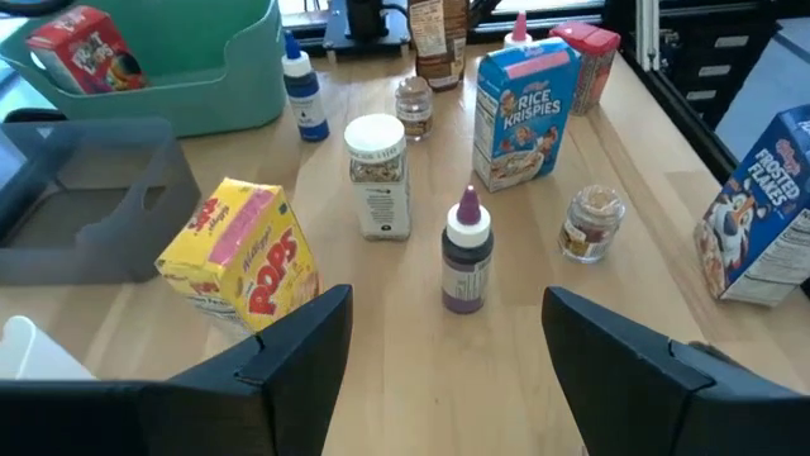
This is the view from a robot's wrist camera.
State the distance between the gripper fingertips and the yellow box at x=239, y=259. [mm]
160

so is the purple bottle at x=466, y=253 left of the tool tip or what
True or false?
False

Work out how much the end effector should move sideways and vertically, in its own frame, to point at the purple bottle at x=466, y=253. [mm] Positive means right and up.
[27, -49]

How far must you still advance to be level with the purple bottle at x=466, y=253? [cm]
15.1

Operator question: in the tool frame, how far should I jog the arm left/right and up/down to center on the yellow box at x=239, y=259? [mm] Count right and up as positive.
[-106, -37]

